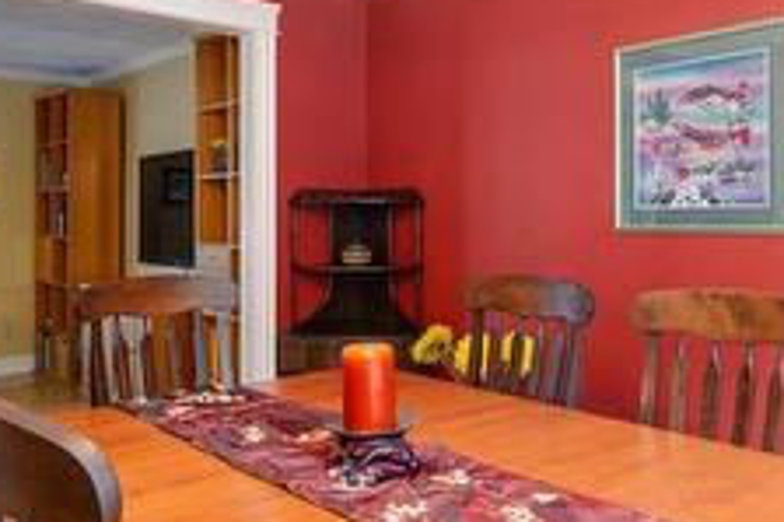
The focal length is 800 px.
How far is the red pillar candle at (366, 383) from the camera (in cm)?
140.4
